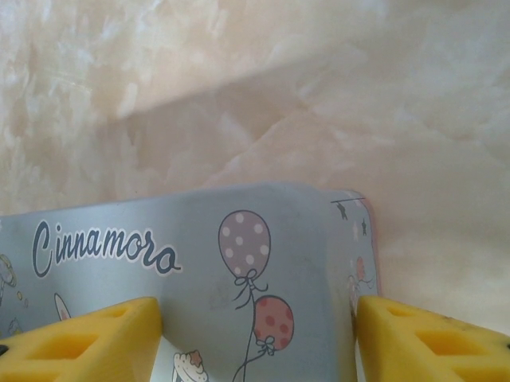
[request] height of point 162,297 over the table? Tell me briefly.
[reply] Its height is 7.2 cm.
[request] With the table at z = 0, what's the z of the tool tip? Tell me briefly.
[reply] The drop is 6.0 cm.
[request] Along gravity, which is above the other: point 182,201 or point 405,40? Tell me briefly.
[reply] It's point 182,201.
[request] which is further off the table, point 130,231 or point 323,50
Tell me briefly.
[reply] It's point 130,231.
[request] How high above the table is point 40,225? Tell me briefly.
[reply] Its height is 7.4 cm.
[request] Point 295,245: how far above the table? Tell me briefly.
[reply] It's 6.9 cm up.
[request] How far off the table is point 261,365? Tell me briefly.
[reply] Its height is 7.1 cm.
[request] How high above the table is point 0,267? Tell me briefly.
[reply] It's 7.5 cm up.
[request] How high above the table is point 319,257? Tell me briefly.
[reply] It's 6.7 cm up.
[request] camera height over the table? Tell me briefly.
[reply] It's 14.0 cm up.
